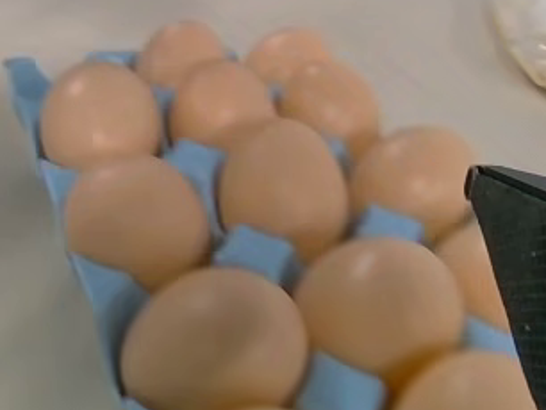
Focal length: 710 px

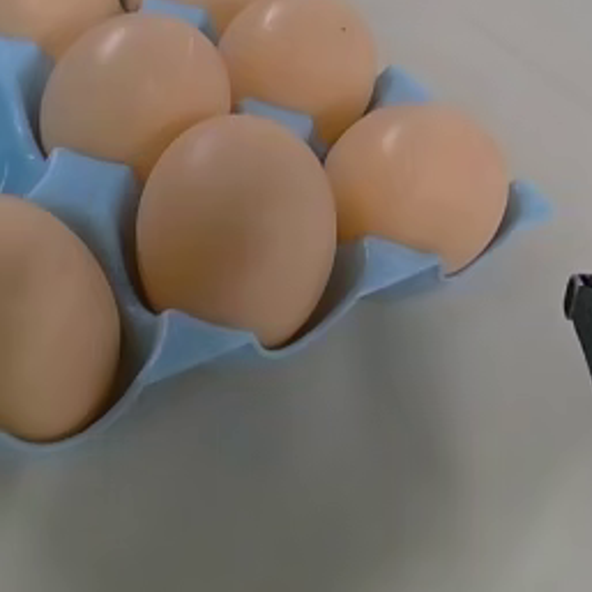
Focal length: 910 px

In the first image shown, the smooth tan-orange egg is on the left.
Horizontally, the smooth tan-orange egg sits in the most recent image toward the right.
